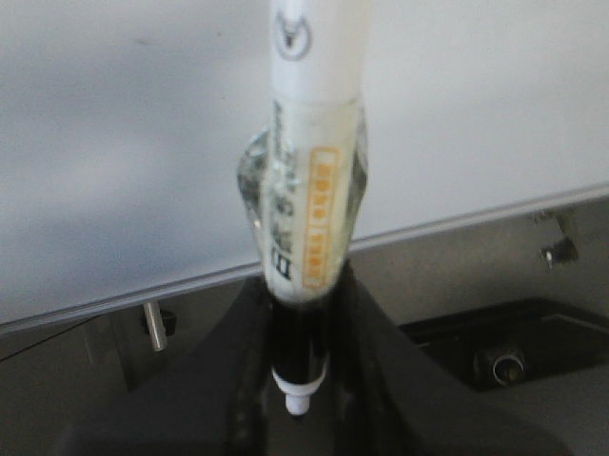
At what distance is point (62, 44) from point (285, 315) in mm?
111

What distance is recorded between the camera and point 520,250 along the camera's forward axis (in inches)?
37.90

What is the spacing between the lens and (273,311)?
0.108 meters

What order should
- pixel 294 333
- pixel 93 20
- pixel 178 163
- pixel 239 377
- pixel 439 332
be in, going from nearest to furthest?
pixel 239 377 < pixel 294 333 < pixel 93 20 < pixel 178 163 < pixel 439 332

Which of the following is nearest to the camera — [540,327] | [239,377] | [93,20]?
[239,377]

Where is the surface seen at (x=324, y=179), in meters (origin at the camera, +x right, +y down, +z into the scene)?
(0.003, -0.005, 0.085)

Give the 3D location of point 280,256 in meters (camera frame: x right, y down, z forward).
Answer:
(-0.005, 0.011, 0.098)

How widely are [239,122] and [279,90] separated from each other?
0.114 meters

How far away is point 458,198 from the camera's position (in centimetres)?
27.4

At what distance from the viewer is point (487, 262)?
0.967m

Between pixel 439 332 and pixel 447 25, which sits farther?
pixel 439 332

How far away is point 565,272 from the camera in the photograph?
959 mm

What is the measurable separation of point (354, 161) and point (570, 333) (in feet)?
2.977

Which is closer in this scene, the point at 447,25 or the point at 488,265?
the point at 447,25

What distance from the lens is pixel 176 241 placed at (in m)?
0.258

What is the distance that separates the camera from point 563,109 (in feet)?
0.716

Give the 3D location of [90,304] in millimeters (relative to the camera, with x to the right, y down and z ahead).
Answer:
(-138, 63, 302)

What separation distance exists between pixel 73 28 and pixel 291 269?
4.11 inches

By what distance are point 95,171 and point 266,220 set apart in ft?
0.431

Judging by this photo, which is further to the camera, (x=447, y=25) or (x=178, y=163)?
(x=178, y=163)

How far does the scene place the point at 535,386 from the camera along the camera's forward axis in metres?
0.759

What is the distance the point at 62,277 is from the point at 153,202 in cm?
9.0

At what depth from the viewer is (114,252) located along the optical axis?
255 mm
